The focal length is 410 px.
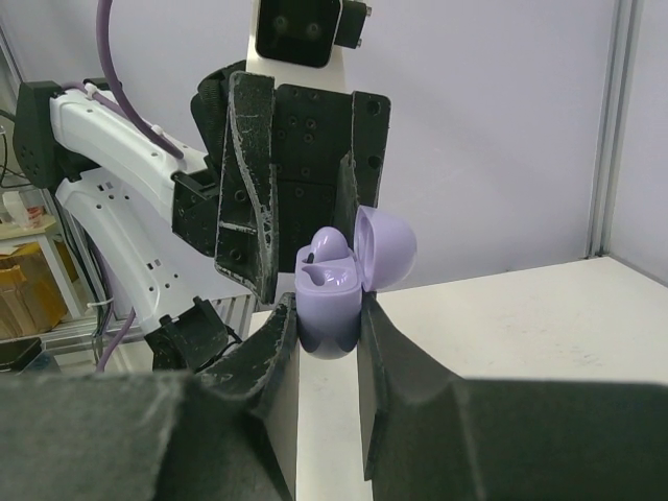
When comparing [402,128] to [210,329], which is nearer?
[210,329]

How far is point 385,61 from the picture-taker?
691 mm

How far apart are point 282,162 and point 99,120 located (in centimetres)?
26.9

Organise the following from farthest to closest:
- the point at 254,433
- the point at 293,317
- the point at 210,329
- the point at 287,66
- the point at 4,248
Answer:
the point at 4,248
the point at 210,329
the point at 287,66
the point at 293,317
the point at 254,433

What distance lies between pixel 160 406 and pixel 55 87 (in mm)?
476

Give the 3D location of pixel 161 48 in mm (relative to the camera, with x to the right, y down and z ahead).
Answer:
(-282, -331, 651)

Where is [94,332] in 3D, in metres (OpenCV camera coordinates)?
(-0.462, 0.151, 0.771)

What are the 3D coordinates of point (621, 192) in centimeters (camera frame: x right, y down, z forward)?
(54.8, -11.6, 77.0)

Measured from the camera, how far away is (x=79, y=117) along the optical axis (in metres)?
0.386

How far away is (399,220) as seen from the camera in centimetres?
12.4

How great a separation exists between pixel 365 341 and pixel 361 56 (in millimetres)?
682

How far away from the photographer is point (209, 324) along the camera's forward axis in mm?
497

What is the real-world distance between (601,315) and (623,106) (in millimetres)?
397

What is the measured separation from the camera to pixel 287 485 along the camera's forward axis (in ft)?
0.262

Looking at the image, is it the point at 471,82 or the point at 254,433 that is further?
the point at 471,82

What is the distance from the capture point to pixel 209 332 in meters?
0.493

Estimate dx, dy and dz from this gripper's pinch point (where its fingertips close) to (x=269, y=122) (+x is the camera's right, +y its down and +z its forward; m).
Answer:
(-0.030, -0.081, 0.046)

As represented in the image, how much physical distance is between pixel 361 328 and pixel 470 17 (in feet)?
2.401

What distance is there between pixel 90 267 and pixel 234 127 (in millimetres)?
697

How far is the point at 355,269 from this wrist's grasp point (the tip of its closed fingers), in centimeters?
3.0

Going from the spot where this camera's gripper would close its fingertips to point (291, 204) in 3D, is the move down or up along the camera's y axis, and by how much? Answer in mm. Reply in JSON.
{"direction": "up", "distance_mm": 44}

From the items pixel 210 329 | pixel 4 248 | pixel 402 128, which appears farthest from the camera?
pixel 4 248

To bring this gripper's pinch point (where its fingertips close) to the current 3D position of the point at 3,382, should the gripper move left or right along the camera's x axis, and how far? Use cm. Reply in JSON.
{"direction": "left", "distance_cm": 2.6}

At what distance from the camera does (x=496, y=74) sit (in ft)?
2.347

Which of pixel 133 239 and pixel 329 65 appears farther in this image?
pixel 133 239

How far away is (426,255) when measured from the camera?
83.8 centimetres

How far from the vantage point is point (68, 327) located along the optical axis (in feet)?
2.633
